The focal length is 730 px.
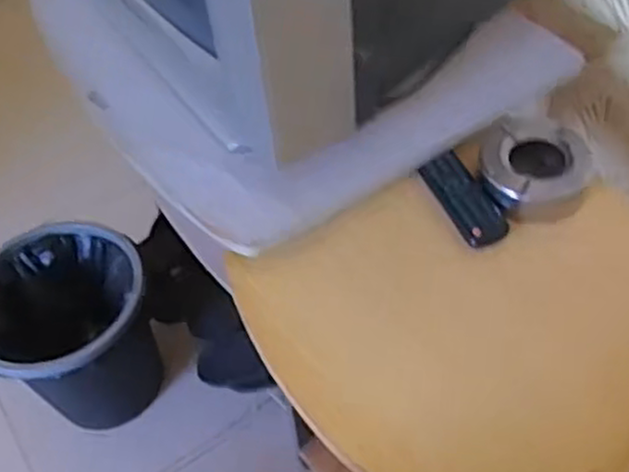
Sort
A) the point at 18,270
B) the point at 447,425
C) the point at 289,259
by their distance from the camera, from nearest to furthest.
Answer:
the point at 447,425, the point at 289,259, the point at 18,270

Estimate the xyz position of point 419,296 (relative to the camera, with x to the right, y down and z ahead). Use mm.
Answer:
(97, 56, 669)

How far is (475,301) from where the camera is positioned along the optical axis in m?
0.657

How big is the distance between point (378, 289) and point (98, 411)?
0.634 metres

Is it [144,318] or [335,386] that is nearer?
[335,386]

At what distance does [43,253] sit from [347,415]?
63.1cm

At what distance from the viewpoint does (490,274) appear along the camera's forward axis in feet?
2.192

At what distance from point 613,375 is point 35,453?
898 millimetres

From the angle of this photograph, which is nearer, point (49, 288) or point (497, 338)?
point (497, 338)

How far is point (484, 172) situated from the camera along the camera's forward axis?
71.7 cm

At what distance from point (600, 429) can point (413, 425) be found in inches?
5.95

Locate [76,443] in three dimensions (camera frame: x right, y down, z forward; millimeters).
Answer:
(-368, 321, 1138)

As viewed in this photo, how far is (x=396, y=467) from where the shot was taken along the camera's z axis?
23.33 inches

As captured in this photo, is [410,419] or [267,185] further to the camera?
[267,185]

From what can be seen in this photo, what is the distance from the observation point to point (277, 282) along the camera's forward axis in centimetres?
67.9

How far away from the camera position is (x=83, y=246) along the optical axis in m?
1.075

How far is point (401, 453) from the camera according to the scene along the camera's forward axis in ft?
1.970

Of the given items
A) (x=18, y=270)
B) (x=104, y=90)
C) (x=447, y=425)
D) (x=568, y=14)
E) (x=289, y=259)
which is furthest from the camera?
(x=18, y=270)

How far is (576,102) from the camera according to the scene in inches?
38.66

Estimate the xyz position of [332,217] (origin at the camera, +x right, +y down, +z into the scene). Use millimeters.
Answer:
(18, -18, 707)

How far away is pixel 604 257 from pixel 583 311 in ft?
0.234

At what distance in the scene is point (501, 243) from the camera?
689 millimetres

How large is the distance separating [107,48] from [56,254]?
386 mm
